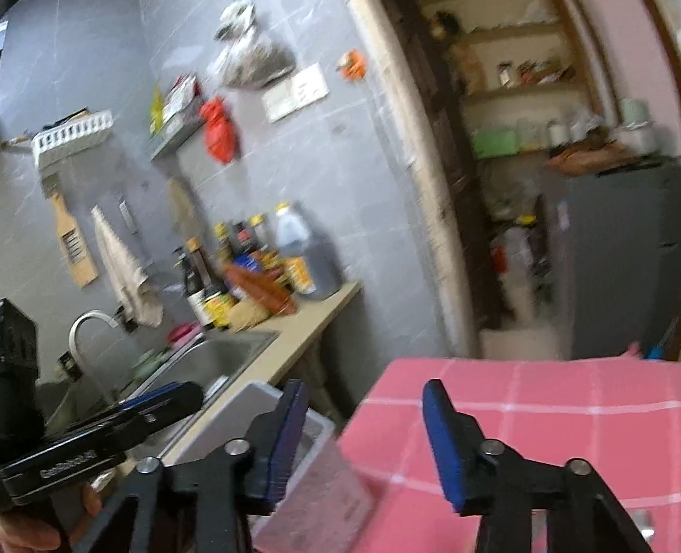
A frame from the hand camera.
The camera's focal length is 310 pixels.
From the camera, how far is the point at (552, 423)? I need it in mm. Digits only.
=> 237
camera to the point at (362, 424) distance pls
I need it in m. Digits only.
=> 0.361
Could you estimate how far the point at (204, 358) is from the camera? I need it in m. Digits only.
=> 0.812
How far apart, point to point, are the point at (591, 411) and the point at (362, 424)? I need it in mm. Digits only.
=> 278
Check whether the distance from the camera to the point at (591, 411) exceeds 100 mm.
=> Yep
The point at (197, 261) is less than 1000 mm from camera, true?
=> Yep
